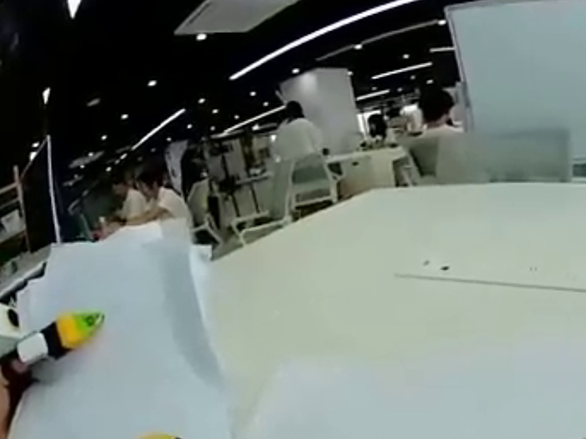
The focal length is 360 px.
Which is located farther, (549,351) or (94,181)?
(94,181)

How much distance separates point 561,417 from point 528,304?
153mm

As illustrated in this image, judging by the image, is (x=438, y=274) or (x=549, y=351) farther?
(x=438, y=274)

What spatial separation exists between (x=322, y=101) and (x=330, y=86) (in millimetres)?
272

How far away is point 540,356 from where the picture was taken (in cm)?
20.8

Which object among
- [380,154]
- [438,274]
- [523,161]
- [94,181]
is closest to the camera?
[438,274]

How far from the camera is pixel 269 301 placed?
469 mm

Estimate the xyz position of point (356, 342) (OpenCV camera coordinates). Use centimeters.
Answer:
(5.6, 11.2, 31.1)

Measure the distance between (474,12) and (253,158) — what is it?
4187mm

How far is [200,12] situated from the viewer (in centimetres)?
288.8

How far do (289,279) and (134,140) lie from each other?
5.584 meters

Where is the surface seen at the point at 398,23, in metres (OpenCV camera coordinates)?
(1.328, -2.938, 4.557)

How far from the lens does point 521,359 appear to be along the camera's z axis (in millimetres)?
213

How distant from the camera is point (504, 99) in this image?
3.207 feet

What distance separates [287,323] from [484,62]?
1067 millimetres

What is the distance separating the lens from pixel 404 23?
14.942 feet

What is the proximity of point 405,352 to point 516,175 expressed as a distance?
86.6 centimetres

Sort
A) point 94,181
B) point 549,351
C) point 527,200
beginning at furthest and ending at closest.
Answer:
point 94,181, point 527,200, point 549,351

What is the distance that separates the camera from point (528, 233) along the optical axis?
0.457 metres

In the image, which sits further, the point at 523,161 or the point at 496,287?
the point at 523,161

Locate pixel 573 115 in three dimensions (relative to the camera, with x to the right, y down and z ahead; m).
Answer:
(0.840, -0.381, 0.852)

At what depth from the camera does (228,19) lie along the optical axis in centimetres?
321.4

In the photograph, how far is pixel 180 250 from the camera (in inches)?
13.10
